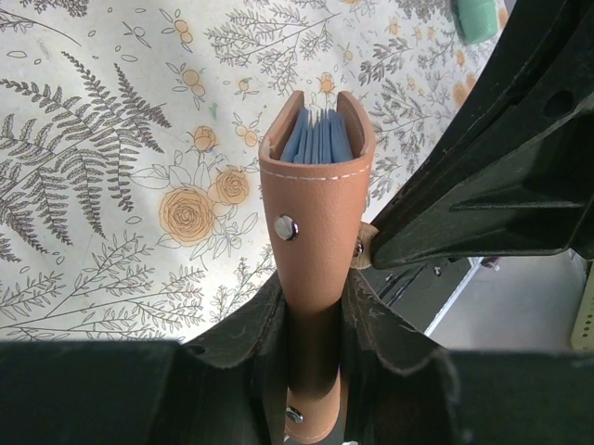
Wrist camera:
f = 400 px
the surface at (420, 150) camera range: 0.451 metres
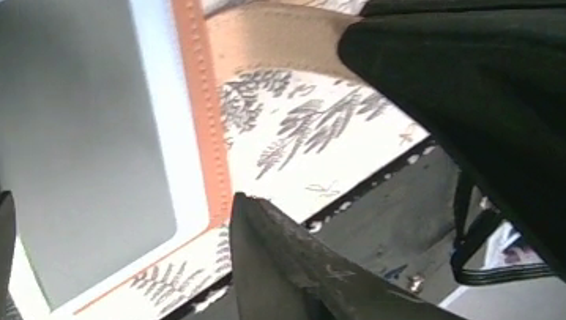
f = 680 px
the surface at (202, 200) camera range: 0.200 metres
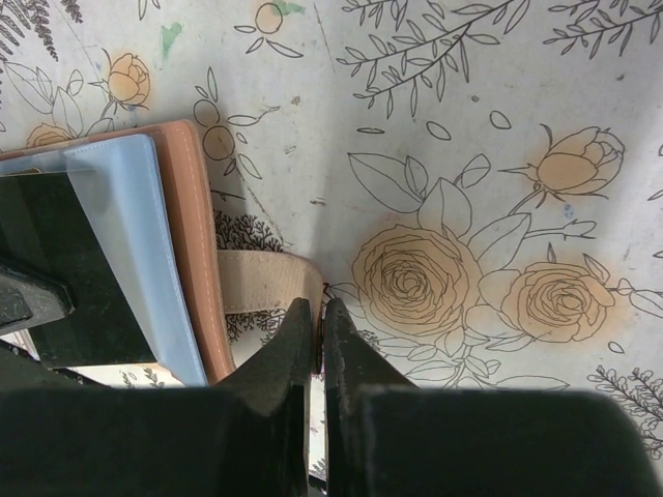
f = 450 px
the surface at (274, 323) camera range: 0.170 metres
